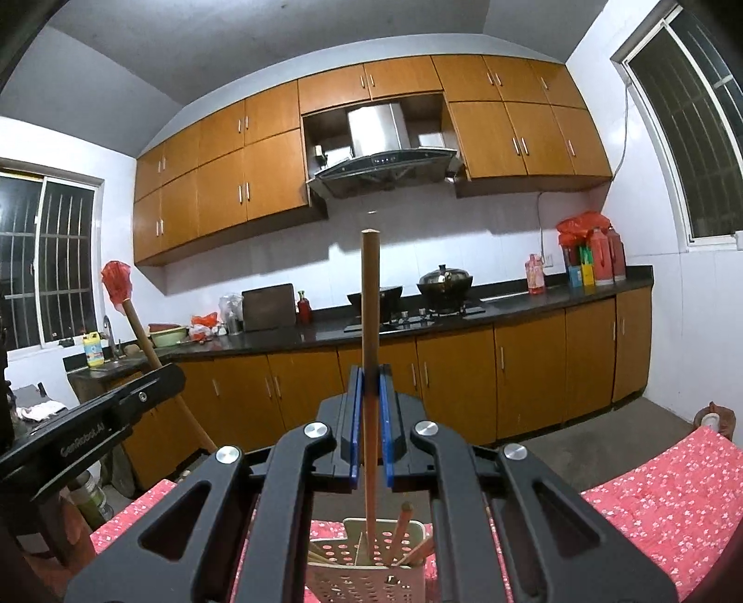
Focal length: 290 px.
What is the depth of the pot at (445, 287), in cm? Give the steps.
Actual span ≈ 27.1 cm
Opposite edges: (419, 281), (467, 295)
Span in pixels = √((467 - 419)² + (295 - 281)²) = 50 px
Distance = focal length · actual span / span in pixels = 290 · 27.1 / 50 = 157.2 cm
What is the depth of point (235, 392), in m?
1.437
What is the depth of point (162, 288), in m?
2.080
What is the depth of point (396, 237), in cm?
184.4
